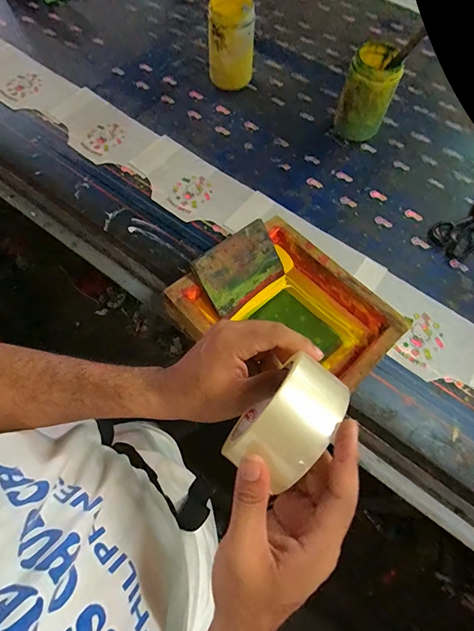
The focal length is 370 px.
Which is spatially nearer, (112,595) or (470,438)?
(112,595)

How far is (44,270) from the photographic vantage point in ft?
5.725

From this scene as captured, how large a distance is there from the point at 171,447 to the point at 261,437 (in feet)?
1.428

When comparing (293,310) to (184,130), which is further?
(184,130)

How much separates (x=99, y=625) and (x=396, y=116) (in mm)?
994

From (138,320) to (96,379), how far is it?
1.383 m

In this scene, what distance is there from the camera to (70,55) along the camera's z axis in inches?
36.61

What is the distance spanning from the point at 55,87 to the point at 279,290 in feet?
2.300

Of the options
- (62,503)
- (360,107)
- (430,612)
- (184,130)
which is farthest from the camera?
(430,612)

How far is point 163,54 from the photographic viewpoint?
0.898 meters

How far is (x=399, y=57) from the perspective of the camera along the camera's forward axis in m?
0.635

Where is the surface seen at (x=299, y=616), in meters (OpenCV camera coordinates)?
(0.226, 1.087, 1.324)

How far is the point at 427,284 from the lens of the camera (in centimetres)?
64.5

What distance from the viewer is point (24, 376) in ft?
1.076

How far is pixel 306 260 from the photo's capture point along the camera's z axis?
60.9 centimetres

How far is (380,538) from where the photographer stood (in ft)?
4.497

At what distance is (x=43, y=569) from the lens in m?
0.222

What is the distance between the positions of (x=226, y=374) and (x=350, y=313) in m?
0.356

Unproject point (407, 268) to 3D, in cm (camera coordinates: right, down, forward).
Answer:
(30.6, -8.5, 65.8)

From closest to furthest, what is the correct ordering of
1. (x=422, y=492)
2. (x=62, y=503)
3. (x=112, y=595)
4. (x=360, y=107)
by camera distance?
(x=112, y=595)
(x=62, y=503)
(x=422, y=492)
(x=360, y=107)

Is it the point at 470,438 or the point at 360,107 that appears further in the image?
the point at 360,107

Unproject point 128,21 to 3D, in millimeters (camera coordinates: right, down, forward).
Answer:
(-287, -780, 971)

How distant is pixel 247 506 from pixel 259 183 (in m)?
0.626
